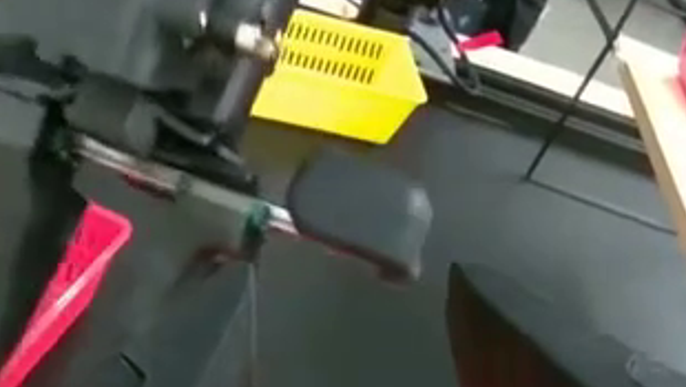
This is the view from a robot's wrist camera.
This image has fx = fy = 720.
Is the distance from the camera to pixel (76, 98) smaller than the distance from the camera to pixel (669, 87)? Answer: Yes
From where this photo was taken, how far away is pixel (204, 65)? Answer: Depth: 17.0 centimetres.
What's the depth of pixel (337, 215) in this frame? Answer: Roughly 18.6 centimetres from the viewpoint.
